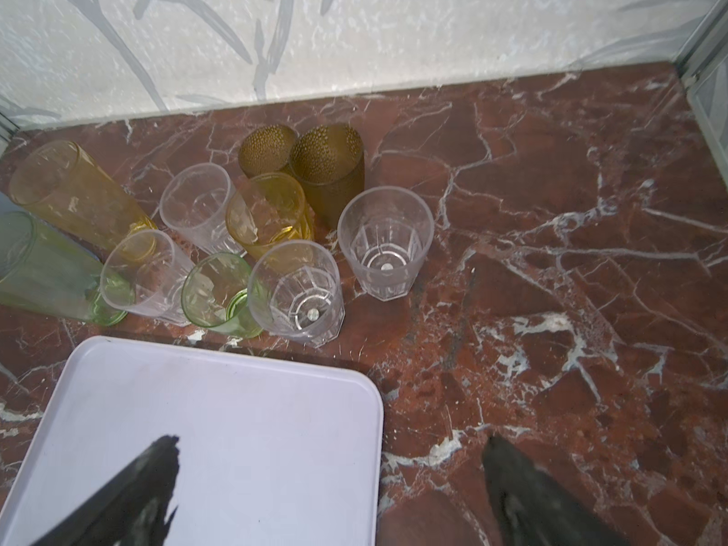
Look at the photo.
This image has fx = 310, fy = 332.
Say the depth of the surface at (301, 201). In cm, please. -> Maybe 29.6 cm.
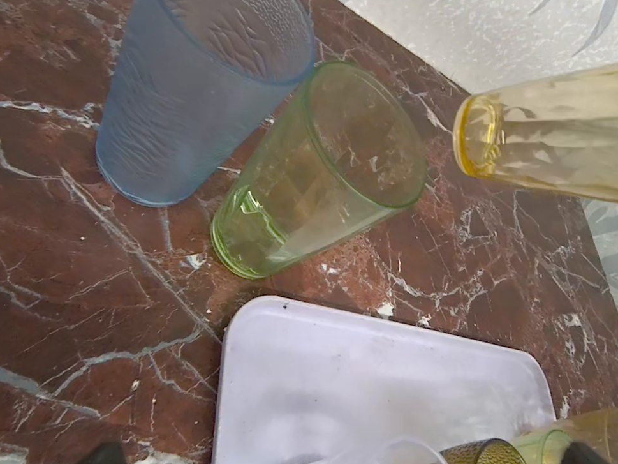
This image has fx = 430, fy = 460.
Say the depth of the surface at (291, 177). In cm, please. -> Maybe 21.7 cm.
